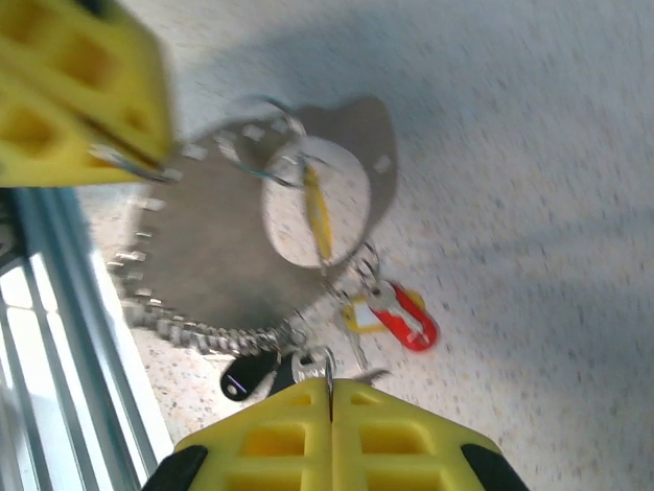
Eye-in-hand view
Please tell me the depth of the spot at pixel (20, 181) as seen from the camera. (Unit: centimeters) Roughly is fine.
9
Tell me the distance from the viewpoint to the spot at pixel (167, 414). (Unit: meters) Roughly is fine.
0.26
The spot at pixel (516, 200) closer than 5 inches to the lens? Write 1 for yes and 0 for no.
0
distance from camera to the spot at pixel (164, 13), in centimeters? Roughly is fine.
39
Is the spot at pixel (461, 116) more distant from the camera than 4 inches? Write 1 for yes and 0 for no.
1
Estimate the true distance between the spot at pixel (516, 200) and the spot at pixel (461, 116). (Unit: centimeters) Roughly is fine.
7
